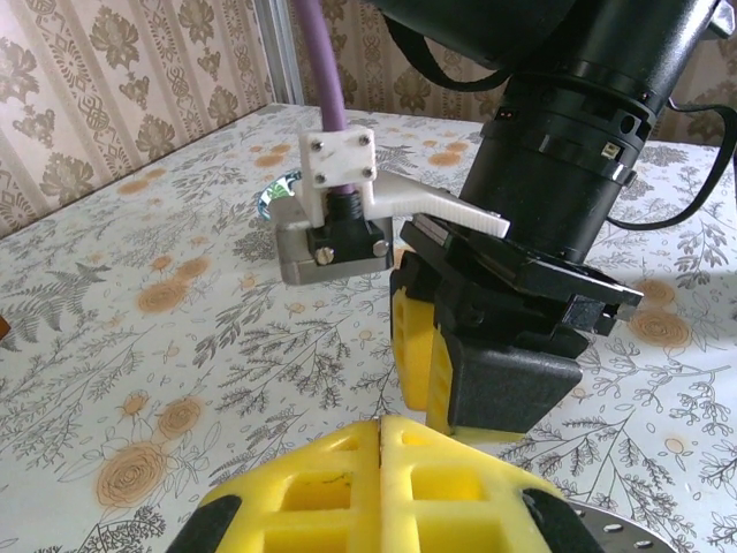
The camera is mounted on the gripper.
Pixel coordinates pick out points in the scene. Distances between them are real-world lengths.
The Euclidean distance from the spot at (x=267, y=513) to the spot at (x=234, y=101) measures 32.2 inches.
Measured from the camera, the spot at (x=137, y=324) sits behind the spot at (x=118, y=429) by 3.2 inches.
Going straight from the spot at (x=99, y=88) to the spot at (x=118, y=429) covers 19.2 inches.
